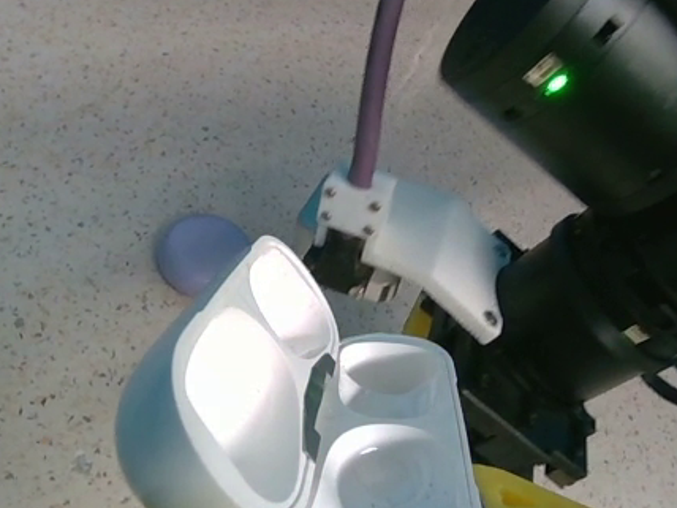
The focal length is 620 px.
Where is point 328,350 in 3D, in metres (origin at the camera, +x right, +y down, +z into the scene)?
(-0.001, 0.014, 0.088)

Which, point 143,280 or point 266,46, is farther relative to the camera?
point 266,46

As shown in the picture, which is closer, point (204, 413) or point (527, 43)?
point (204, 413)

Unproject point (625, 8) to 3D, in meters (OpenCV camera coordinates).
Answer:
(0.062, -0.053, 0.131)

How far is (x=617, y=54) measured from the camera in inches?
5.29

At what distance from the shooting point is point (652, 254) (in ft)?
0.57

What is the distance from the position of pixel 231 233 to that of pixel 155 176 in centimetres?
6.5

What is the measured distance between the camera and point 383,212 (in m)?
0.19

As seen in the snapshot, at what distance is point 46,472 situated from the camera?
247mm

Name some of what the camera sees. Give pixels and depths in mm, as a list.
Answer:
- lid (239, 409): 64 mm

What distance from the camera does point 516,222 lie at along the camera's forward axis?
1.544 ft

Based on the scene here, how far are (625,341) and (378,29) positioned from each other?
0.388 ft

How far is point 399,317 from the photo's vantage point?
0.37 m

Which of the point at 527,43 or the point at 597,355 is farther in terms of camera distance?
the point at 597,355

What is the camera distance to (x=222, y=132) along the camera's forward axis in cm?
40.2

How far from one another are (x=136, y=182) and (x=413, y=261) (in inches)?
8.18

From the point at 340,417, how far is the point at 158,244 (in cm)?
27.2

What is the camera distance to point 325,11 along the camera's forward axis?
21.27 inches
